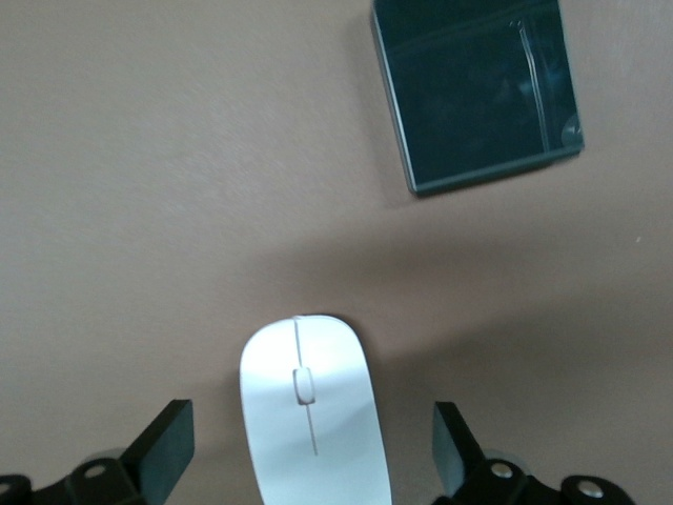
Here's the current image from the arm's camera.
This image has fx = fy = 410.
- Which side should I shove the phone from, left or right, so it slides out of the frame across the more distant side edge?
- right
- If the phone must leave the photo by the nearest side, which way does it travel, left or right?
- right
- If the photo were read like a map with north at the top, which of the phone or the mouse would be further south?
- the mouse
